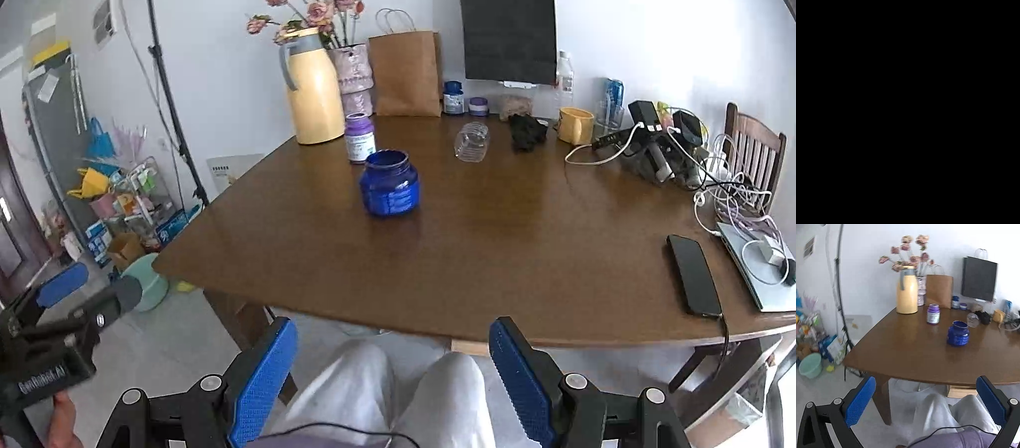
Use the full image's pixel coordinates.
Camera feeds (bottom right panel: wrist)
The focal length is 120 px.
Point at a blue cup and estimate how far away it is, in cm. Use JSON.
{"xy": [957, 336], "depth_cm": 43.4}
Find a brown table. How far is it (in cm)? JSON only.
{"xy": [918, 358], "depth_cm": 39.1}
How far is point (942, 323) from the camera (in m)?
0.645
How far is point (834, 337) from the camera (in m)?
1.240
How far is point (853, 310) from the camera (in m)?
1.092
